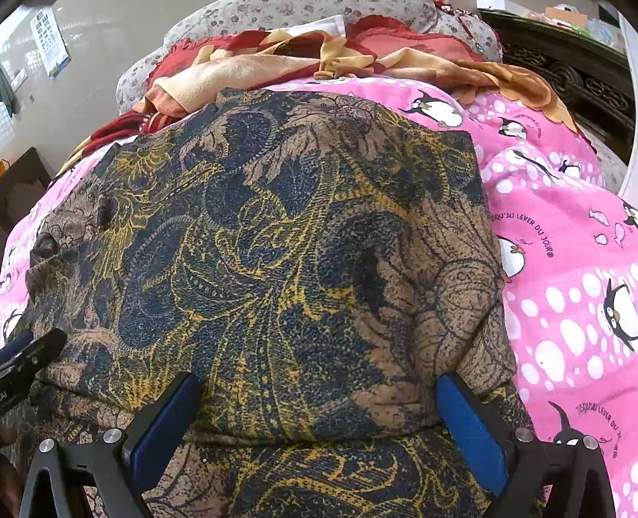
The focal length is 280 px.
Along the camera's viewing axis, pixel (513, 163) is 16.3 cm out.
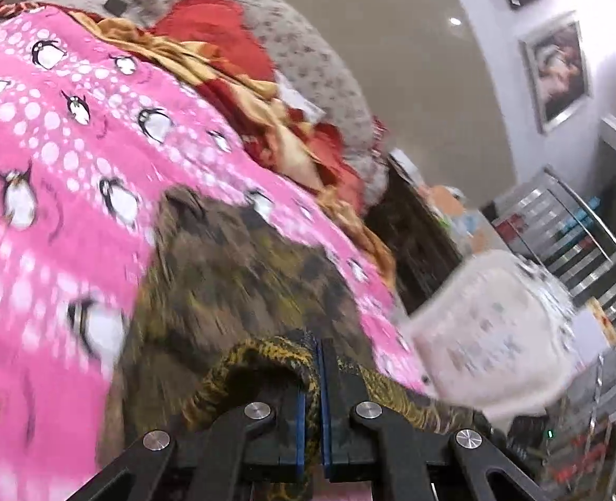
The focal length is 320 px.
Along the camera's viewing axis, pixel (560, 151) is 204.9 cm out.
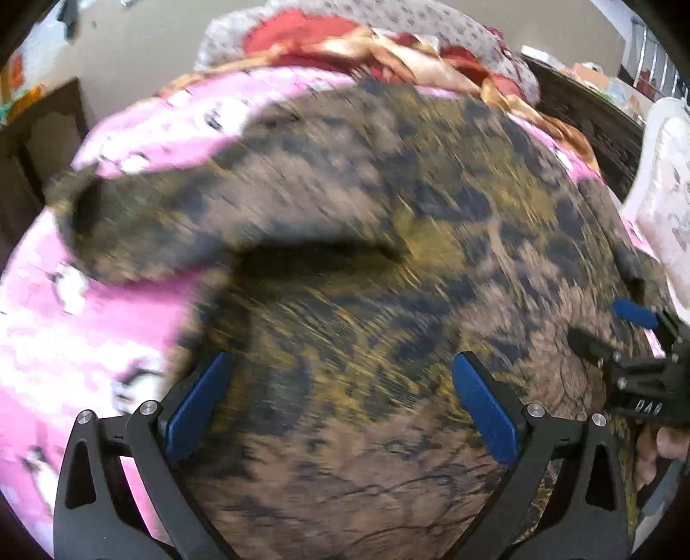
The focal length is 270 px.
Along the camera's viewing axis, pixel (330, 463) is 9.2 cm out.
